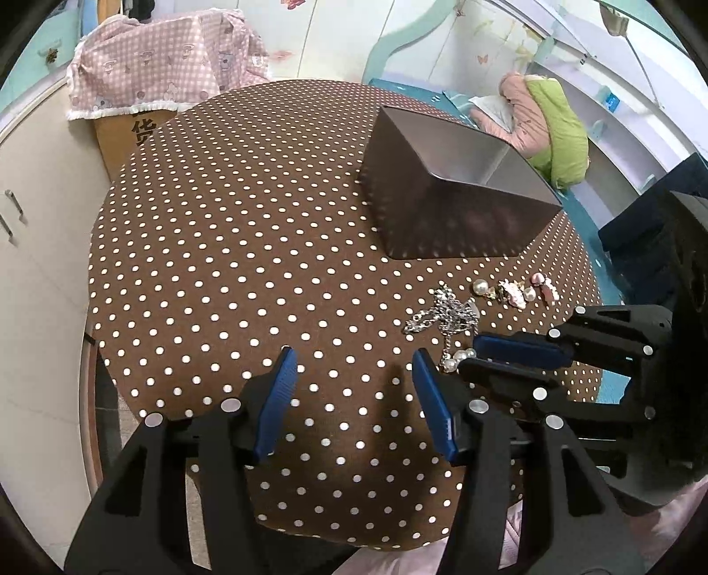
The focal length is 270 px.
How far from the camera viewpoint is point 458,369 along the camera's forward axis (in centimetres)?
13.7

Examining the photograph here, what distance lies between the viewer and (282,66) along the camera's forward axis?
3.571ft

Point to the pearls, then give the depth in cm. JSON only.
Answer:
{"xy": [455, 358], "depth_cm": 14.8}

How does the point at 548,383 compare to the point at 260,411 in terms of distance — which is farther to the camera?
the point at 548,383

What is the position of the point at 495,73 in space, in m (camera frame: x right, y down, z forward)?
(0.974, -1.454, 1.241)

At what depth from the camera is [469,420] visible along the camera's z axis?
0.230ft

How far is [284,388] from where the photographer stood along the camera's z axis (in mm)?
96

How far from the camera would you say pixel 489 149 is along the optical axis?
8.46 inches

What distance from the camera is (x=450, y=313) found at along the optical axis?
6.37 inches

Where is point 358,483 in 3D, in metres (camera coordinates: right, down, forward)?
(0.002, 0.092, 0.102)

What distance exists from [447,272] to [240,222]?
14.6cm

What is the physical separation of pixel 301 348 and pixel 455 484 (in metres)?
0.112

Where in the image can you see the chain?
[447,314]

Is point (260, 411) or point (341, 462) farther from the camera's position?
point (341, 462)

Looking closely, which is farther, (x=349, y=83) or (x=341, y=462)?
(x=349, y=83)

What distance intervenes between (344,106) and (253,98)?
122mm

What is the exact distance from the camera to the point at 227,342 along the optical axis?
124 millimetres

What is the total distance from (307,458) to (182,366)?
7.5cm

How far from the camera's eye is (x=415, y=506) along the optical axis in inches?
3.90
